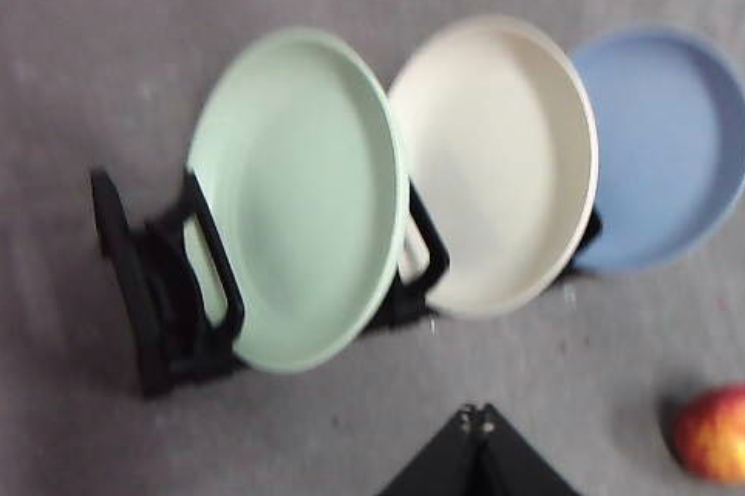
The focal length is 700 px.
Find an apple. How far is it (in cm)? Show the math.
Position in the image: (731, 436)
Edge pixels: (730, 385), (730, 482)
Apparent size = 482 - 385 = 97 px
Physical size ≈ 7.0 cm
Depth = focal length · physical size / apparent size = 700 · 7.0 / 97 = 50.5 cm
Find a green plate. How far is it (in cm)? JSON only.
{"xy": [295, 163], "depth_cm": 43.8}
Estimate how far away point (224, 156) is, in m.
0.464
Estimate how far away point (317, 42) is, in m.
0.399
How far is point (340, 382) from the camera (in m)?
0.482
